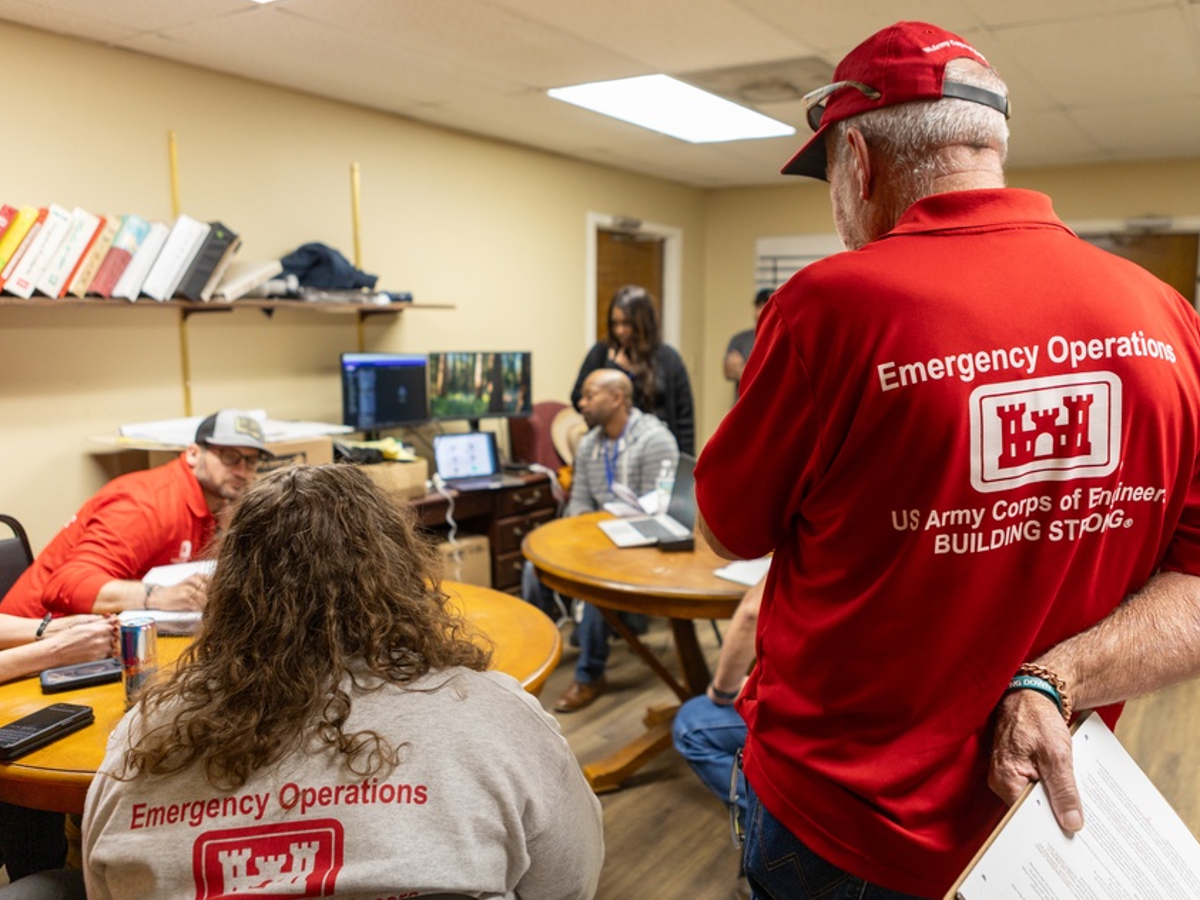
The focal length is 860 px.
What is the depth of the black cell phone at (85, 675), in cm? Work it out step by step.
Opposite edges: (39, 683), (122, 668)
Actual size across the view ~ 16.4 cm
Size in pixels = sqrt((122 - 39)**2 + (683 - 668)**2) = 84 px
Depth = focal length * actual size / size in pixels = 860 * 16.4 / 84 = 167.9 cm
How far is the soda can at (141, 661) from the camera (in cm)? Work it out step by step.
Opposite edges: (130, 620), (132, 705)
Actual size across the view ~ 15.4 cm
Size in pixels = sqrt((132 - 130)**2 + (705 - 620)**2) = 85 px
Depth = focal length * actual size / size in pixels = 860 * 15.4 / 85 = 155.8 cm
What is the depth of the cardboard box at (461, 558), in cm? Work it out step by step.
Opposite edges: (440, 561), (491, 561)
Actual size across the view ~ 24.4 cm
Size in pixels = 491 - 440 = 51 px
Depth = focal length * actual size / size in pixels = 860 * 24.4 / 51 = 411.5 cm
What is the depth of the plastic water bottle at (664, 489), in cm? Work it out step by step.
Opposite edges: (669, 459), (658, 513)
Actual size across the view ~ 21.2 cm
Size in pixels = sqrt((669 - 658)**2 + (513 - 459)**2) = 55 px
Depth = focal length * actual size / size in pixels = 860 * 21.2 / 55 = 331.5 cm
